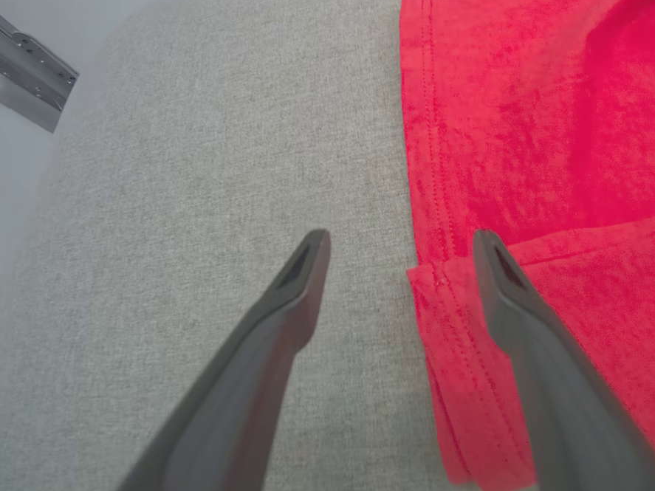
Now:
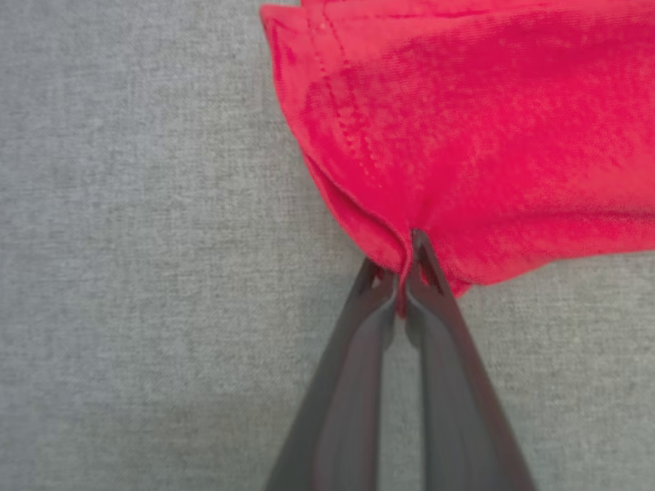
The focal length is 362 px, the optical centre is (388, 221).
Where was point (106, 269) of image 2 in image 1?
[299, 481]
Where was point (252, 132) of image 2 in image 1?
[398, 367]
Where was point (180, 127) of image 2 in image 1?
[346, 366]
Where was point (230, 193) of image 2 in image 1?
[387, 416]
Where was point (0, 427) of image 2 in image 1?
out of view
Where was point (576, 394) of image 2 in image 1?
out of view
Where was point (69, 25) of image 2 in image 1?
[260, 291]
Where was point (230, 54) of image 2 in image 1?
[376, 309]
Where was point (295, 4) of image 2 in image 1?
[418, 266]
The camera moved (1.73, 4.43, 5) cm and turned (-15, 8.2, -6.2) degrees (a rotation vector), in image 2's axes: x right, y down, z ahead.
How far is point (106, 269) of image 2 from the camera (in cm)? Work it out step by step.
Same point in image 1: (299, 481)
Lens distortion: too large to triangulate
Depth ≈ 10.3 cm
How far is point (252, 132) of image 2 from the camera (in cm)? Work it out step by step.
Same point in image 1: (398, 367)
Lens distortion: small
With the camera's turn undone = (398, 367) rotated by (15, -8.2, 6.2) degrees = (337, 264)
Shift in y = 264 − 132 = 132 px
Pixels from centre = 264 − 221 = 43 px
Depth = (focal length × move down − pixels from centre × move ahead) ÷ shift = (362 × 4.43 − 43 × 5) ÷ 132 = (1603.66 − 215) ÷ 132 = 1388.66 ÷ 132 = 10.5 cm
